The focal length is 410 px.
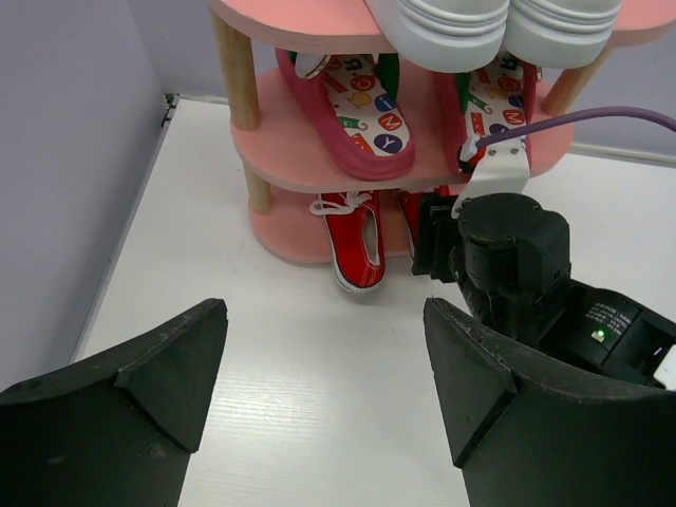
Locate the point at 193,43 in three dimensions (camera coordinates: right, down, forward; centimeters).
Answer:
(-22.6, -33.1, 62.8)

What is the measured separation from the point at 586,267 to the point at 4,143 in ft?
2.442

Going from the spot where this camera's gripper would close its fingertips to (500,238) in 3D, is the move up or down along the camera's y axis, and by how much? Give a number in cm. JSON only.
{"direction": "up", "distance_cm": 3.1}

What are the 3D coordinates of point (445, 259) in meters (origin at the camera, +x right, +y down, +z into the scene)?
(0.104, 0.000, 0.414)

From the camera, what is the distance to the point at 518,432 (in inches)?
2.83

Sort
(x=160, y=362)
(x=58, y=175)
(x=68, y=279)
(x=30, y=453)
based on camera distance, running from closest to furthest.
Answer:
(x=30, y=453), (x=160, y=362), (x=58, y=175), (x=68, y=279)

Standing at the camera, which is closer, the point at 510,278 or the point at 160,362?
the point at 160,362

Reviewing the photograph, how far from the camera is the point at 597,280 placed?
2.008ft

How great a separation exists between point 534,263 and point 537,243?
0.015 meters

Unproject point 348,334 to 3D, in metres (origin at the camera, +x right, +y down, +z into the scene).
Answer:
(0.009, 0.098, 0.544)

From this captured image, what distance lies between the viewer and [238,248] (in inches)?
23.06

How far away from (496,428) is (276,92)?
0.444m

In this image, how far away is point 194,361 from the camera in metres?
0.117

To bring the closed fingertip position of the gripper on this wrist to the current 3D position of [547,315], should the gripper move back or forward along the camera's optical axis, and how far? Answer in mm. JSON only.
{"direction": "forward", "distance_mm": 150}

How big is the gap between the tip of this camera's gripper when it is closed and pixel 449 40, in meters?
0.182

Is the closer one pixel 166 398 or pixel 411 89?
pixel 166 398

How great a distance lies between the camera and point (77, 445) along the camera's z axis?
66 mm

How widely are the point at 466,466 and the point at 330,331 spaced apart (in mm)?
445

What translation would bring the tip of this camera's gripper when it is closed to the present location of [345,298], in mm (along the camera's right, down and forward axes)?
(12, 37, 416)

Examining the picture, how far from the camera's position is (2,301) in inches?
16.48

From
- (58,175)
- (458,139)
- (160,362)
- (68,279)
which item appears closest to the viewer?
(160,362)

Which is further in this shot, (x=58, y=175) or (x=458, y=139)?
(x=58, y=175)

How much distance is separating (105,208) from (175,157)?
5.24 inches

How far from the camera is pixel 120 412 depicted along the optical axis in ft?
0.258

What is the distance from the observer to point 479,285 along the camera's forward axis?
0.312m

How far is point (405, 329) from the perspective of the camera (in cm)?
55.4

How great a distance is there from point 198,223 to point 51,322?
0.719 feet
